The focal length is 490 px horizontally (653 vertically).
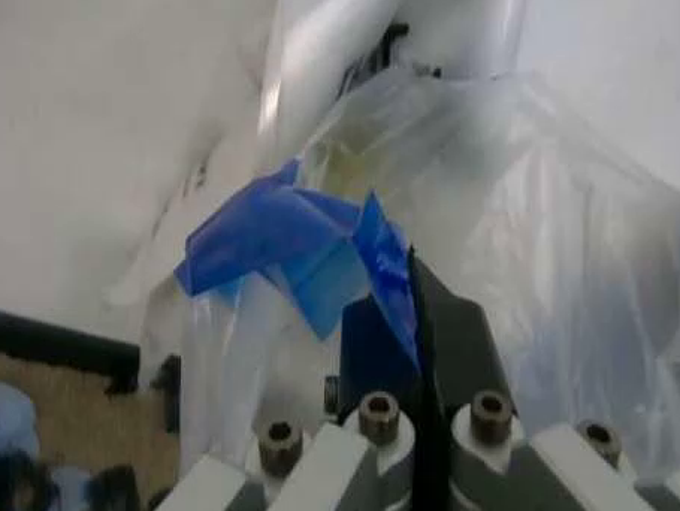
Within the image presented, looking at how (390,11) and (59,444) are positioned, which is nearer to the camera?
(390,11)

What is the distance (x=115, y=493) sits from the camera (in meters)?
0.547

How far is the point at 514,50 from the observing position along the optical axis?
1.298 feet

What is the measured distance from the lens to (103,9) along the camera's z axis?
35.6 cm

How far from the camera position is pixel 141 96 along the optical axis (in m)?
0.402

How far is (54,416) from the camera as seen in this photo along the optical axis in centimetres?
54.2

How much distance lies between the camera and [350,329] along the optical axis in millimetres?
115

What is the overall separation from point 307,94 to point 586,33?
302mm

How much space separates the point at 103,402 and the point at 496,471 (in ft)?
1.965

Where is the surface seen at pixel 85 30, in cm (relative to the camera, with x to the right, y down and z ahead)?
(-18.2, -12.1, 36.2)

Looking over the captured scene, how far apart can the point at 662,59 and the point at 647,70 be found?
1.5 cm

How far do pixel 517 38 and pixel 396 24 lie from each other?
0.327ft

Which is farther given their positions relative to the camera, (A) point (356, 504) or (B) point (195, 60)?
(B) point (195, 60)

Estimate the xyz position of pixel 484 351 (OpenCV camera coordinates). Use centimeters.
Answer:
(3.2, 1.6, 10.6)

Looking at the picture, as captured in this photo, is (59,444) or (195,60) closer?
(195,60)

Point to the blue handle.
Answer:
[298,248]

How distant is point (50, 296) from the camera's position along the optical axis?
0.516 metres

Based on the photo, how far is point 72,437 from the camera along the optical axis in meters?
0.546
